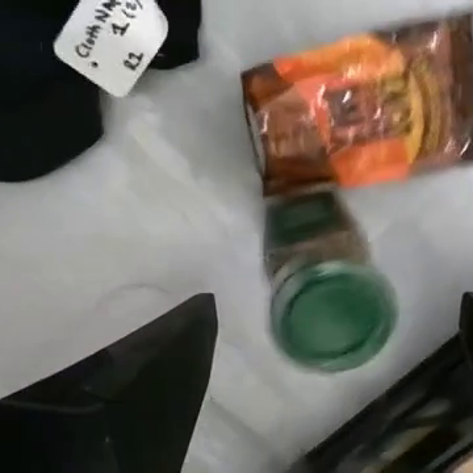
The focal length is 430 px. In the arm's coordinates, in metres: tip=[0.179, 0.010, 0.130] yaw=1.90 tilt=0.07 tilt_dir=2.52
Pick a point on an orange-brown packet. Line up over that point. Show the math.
Orange-brown packet: pixel (367, 107)
Going straight down, the gripper lands at: (322, 241)
Gap right in the picture ≈ 0.032 m
Gap up in the picture ≈ 0.046 m
Picture right, in the arm's axes = (cos(yaw), sin(yaw)) = (cos(1.90), sin(1.90)) = (-0.323, 0.946)
Picture up, in the arm's axes = (-sin(yaw), cos(yaw)) = (-0.946, -0.323)
Move = gap right × picture right + gap up × picture up = 0.032 × (-0.323, 0.946) + 0.046 × (-0.946, -0.323) = (-0.054, 0.015) m
Goal = tip + move = (0.179, 0.010) + (-0.054, 0.015) = (0.125, 0.025) m
Distance to move = √((-0.054)² + 0.015²) = 0.056 m
Already lined up (within 0.02 m)? 0.056 ≥ 0.02, so no
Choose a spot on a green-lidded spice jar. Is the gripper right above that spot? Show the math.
Green-lidded spice jar: pixel (331, 309)
Going straight down, the gripper lands at: (322, 241)
Gap right in the picture ≈ 0.002 m
Gap up in the picture ≈ -0.020 m
Picture right, in the arm's axes = (cos(yaw), sin(yaw)) = (cos(1.90), sin(1.90)) = (-0.323, 0.946)
Picture up, in the arm's axes = (-sin(yaw), cos(yaw)) = (-0.946, -0.323)
Move = gap right × picture right + gap up × picture up = 0.002 × (-0.323, 0.946) + (-0.020) × (-0.946, -0.323) = (0.018, 0.008) m
Goal = tip + move = (0.179, 0.010) + (0.018, 0.008) = (0.197, 0.018) m
Distance to move = √(0.018² + 0.008²) = 0.01970 m
Lined up (within 0.02 m)? 0.01970 < 0.02, so yes
